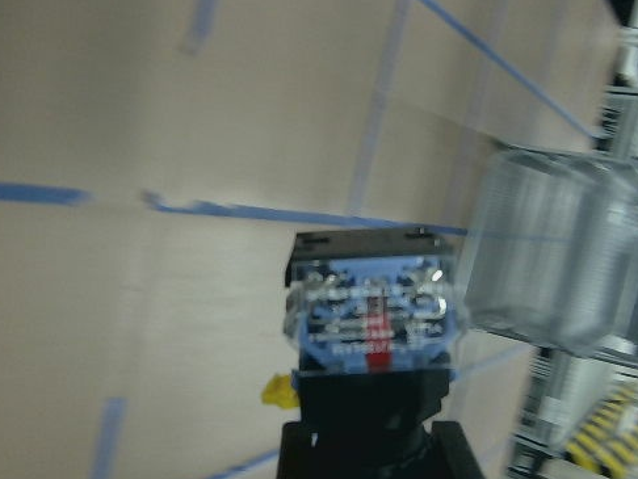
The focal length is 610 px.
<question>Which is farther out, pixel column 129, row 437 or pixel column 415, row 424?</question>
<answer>Measured from the camera, the farther of pixel column 129, row 437 and pixel column 415, row 424 is pixel column 129, row 437.</answer>
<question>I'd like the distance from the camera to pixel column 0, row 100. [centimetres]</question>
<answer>From the look of it, pixel column 0, row 100 is 31.3 cm from the camera.</answer>
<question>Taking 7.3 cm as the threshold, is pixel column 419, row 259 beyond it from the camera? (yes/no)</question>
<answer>yes</answer>
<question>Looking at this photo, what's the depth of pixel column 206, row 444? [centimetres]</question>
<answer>Seen from the camera, pixel column 206, row 444 lies at a depth of 51.4 cm.</answer>
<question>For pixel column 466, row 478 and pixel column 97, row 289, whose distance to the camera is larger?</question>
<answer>When pixel column 466, row 478 and pixel column 97, row 289 are compared by camera distance, the farther is pixel column 97, row 289.</answer>
